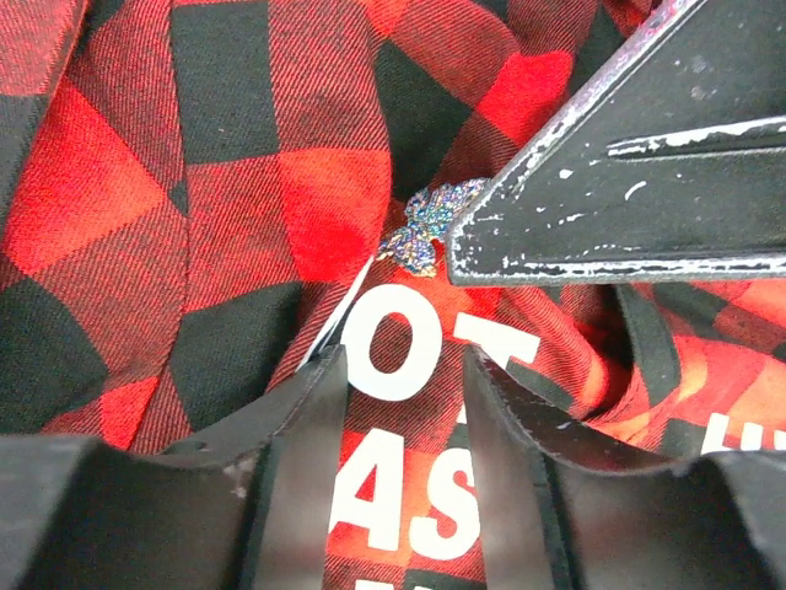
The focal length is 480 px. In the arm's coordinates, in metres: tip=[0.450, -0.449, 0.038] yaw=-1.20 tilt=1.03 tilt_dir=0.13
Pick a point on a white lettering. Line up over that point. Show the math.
White lettering: pixel (381, 451)
Going straight down, the gripper lands at: (392, 357)
Error right in the image ≈ -0.003 m
Error up in the image ≈ -0.030 m
Image right, in the arm's axes = (cos(yaw), sin(yaw)) = (cos(-1.20), sin(-1.20)) = (0.362, -0.932)
Image up, in the arm's axes = (-sin(yaw), cos(yaw)) = (0.932, 0.362)
Move = error right × image right + error up × image up = -0.003 × (0.362, -0.932) + (-0.030) × (0.932, 0.362) = (-0.029, -0.008) m
Goal = tip + move = (0.450, -0.449) + (-0.029, -0.008) = (0.421, -0.457) m
Length of the move = √((-0.029)² + (-0.008)²) = 0.030 m
Lined up before the move (within 0.02 m)? 0.030 ≥ 0.02, so no
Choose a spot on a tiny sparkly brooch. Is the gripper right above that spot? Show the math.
Tiny sparkly brooch: pixel (432, 209)
Going straight down, the gripper lands at: (392, 357)
Error right in the image ≈ 0.008 m
Error up in the image ≈ 0.046 m
Image right, in the arm's axes = (cos(yaw), sin(yaw)) = (cos(-1.20), sin(-1.20)) = (0.362, -0.932)
Image up, in the arm's axes = (-sin(yaw), cos(yaw)) = (0.932, 0.362)
Move = error right × image right + error up × image up = 0.008 × (0.362, -0.932) + 0.046 × (0.932, 0.362) = (0.046, 0.009) m
Goal = tip + move = (0.450, -0.449) + (0.046, 0.009) = (0.496, -0.440) m
Length of the move = √(0.046² + 0.009²) = 0.047 m
Lined up (within 0.02 m)? 0.047 ≥ 0.02, so no
